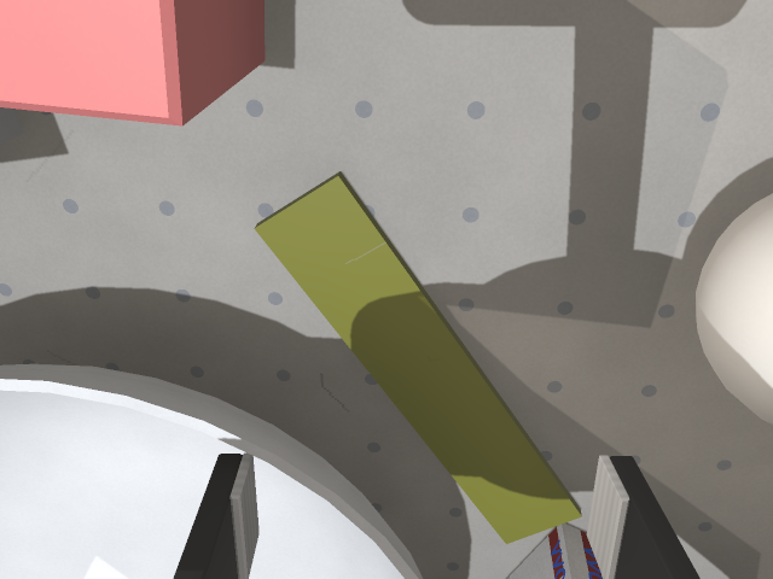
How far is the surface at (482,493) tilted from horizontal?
approximately 0 deg
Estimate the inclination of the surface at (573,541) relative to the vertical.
approximately 0 deg
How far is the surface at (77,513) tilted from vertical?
approximately 90 deg
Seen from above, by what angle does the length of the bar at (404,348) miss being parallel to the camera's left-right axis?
approximately 56 deg
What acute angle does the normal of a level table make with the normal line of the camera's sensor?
approximately 30 deg
